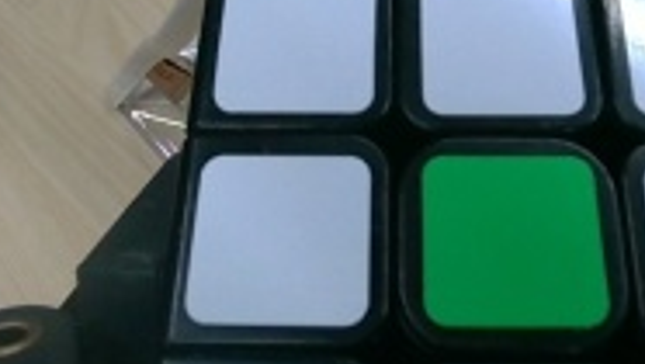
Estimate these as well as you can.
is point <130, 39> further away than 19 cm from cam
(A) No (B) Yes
B

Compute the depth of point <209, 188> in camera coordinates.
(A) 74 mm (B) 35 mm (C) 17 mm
A

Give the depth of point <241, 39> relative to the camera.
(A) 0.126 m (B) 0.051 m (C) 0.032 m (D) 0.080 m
D

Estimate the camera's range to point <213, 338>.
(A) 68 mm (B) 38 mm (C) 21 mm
A

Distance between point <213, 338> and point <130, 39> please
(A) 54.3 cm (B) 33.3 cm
B

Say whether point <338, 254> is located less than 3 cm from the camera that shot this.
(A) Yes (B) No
B

